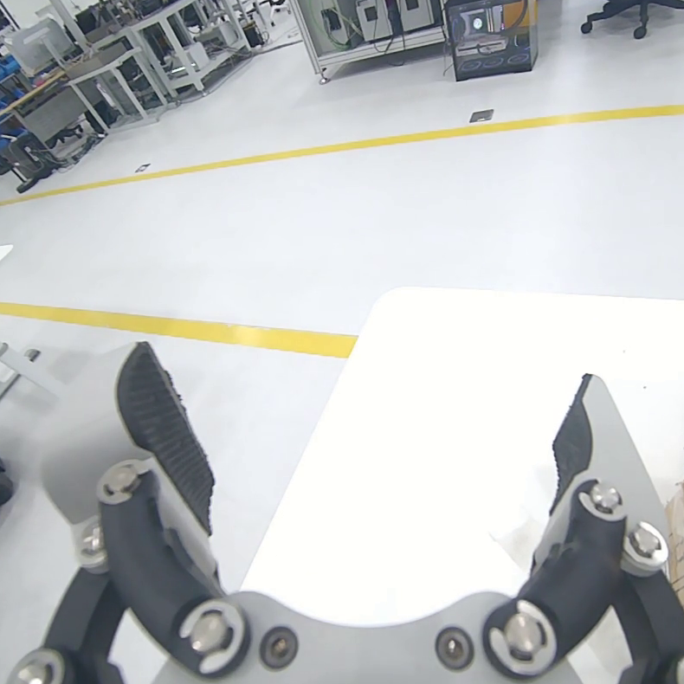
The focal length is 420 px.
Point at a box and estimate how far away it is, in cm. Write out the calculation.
Pixel: (493, 23)
Endpoints: (450, 35), (536, 22)
Apparent span = sqrt((536 - 450)^2 + (35 - 22)^2) = 87 px
Actual span: about 48.2 cm
Distance from the camera = focal length * actual span / apparent span = 420 * 48.2 / 87 = 232.7 cm
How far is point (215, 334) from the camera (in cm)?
172.8
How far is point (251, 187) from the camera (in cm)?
243.9
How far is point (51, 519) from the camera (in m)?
1.37
